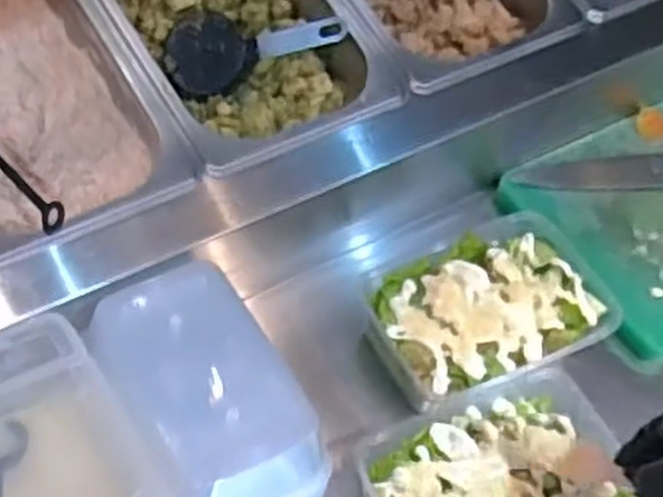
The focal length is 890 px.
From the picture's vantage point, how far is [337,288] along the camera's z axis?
72.4 cm

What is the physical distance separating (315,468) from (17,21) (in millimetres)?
418

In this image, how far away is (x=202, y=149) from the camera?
61.3cm

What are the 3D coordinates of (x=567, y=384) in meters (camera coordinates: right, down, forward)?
(0.157, 0.095, 0.631)

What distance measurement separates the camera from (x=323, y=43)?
0.708 metres

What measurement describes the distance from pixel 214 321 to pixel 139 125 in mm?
174

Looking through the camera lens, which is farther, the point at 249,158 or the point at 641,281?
the point at 641,281

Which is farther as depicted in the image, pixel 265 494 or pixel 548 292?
pixel 548 292

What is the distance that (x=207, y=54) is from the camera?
0.674 m

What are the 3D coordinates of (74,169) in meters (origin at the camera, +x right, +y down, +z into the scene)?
(-0.184, -0.056, 0.625)

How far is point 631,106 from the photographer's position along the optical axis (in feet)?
2.814

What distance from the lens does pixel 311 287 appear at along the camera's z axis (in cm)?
71.8

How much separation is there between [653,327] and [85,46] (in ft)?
1.548

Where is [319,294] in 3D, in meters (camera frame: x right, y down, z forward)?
(-0.012, 0.038, 0.714)

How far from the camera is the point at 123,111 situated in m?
0.644

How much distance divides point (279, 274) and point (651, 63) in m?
0.405

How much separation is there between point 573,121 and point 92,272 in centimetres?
46.9

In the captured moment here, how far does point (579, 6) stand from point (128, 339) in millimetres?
458

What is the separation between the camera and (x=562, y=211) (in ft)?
2.498

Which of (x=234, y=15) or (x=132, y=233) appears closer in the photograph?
(x=132, y=233)

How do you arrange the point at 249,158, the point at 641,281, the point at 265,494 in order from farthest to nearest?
the point at 641,281, the point at 249,158, the point at 265,494

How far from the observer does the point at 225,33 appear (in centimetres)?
67.4

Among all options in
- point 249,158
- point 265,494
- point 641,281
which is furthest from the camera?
point 641,281
